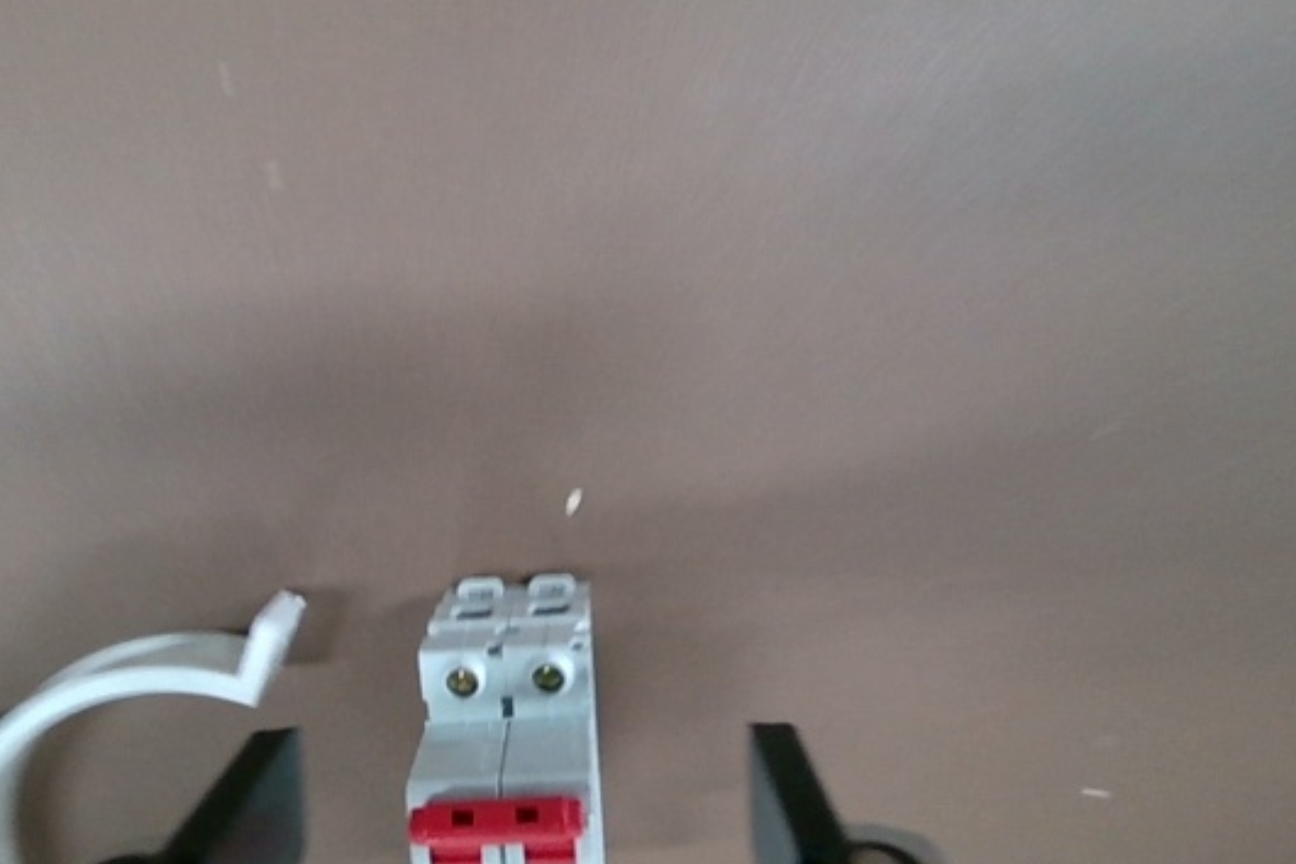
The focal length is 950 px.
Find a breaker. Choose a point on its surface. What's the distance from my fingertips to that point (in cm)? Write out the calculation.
Where the fingertips would meet: pixel (524, 757), depth ≈ 16.4 cm
Breaker: pixel (501, 787), depth ≈ 17.4 cm
Ahead = object depth - fingertip depth = 17.4 - 16.4 = 1.0 cm
Right of the fingertips ≈ -0.5 cm
Down from the fingertips ≈ 0.9 cm
Total distance = √(ahead² + right² + down²) = √(1.0² + (-0.5)² + 0.9²) = 1.4 cm
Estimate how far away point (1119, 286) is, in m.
0.22
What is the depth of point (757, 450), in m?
0.23
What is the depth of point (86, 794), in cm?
24.2
